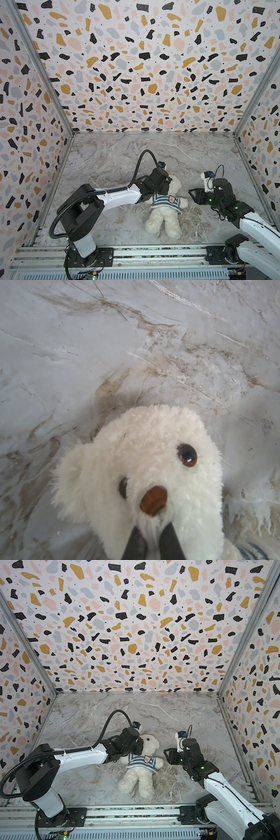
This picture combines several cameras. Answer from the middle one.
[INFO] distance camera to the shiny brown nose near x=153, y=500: 8.4 centimetres
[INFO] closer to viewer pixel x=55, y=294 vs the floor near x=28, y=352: The floor near x=28, y=352
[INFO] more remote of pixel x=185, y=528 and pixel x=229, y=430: Pixel x=229, y=430
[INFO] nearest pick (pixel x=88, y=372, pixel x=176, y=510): Pixel x=176, y=510
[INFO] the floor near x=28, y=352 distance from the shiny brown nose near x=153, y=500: 20.4 centimetres
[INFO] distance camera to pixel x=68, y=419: 17.8 centimetres
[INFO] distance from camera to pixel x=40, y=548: 14.1 centimetres
